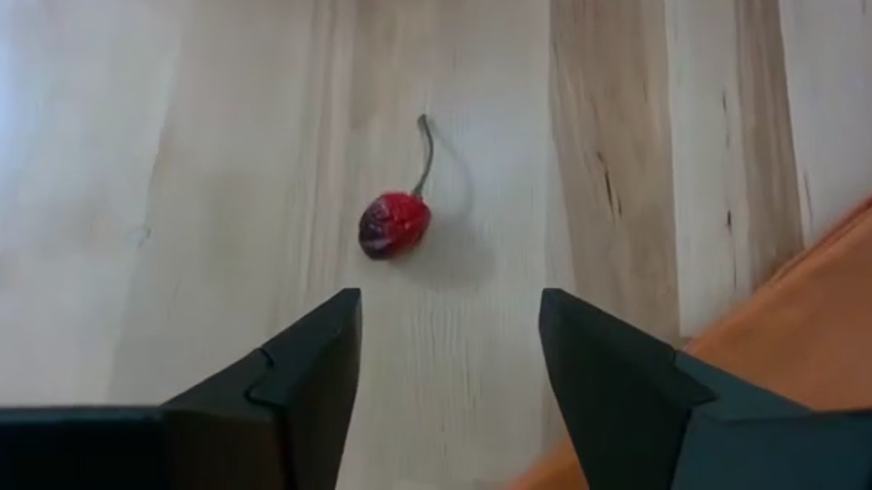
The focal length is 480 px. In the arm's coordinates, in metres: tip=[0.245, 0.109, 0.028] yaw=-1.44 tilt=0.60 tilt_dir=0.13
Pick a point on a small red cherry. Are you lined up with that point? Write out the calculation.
Small red cherry: at (395, 217)
Going straight down, the gripper lands at: (450, 324)
Error right in the image: about -0.016 m
Error up in the image: about 0.029 m
Image right, in the arm's axes = (cos(yaw), sin(yaw)) = (cos(-1.44), sin(-1.44)) = (0.130, -0.991)
Image up, in the arm's axes = (-sin(yaw), cos(yaw)) = (0.991, 0.130)
Move = error right * image right + error up * image up = -0.016 * (0.130, -0.991) + 0.029 * (0.991, 0.130) = (0.027, 0.020) m
New position = tip + move = (0.245, 0.109) + (0.027, 0.020) = (0.272, 0.129) m
Distance to move = sqrt(0.027^2 + 0.020^2) = 0.034 m
Lined up (within 0.02 m)? 0.034 >= 0.02, so no
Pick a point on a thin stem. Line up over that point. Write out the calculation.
Thin stem: at (422, 119)
Going straight down, the gripper lands at: (450, 324)
Error right in the image: about -0.008 m
Error up in the image: about 0.070 m
Image right, in the arm's axes = (cos(yaw), sin(yaw)) = (cos(-1.44), sin(-1.44)) = (0.130, -0.991)
Image up, in the arm's axes = (-sin(yaw), cos(yaw)) = (0.991, 0.130)
Move = error right * image right + error up * image up = -0.008 * (0.130, -0.991) + 0.070 * (0.991, 0.130) = (0.068, 0.017) m
New position = tip + move = (0.245, 0.109) + (0.068, 0.017) = (0.313, 0.126) m
Distance to move = sqrt(0.068^2 + 0.017^2) = 0.070 m
Lined up to begin with (within 0.02 m)? 0.070 >= 0.02, so no
